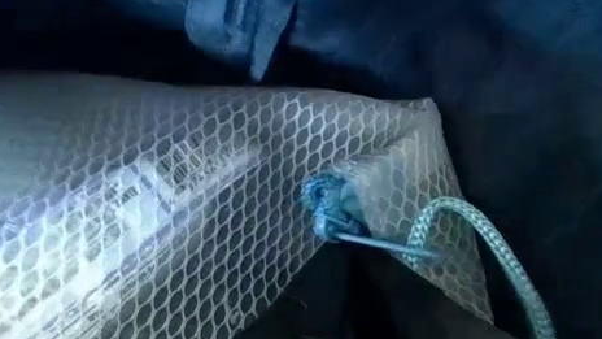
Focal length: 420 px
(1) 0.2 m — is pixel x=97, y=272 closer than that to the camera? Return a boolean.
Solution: True
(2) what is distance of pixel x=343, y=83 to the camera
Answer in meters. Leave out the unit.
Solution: 0.165
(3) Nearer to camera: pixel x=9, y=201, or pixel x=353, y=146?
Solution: pixel x=9, y=201
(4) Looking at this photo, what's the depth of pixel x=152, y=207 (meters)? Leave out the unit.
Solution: 0.105
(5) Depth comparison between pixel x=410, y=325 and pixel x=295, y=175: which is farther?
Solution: pixel x=295, y=175
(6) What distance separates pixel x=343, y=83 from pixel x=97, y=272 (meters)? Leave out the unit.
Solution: 0.109
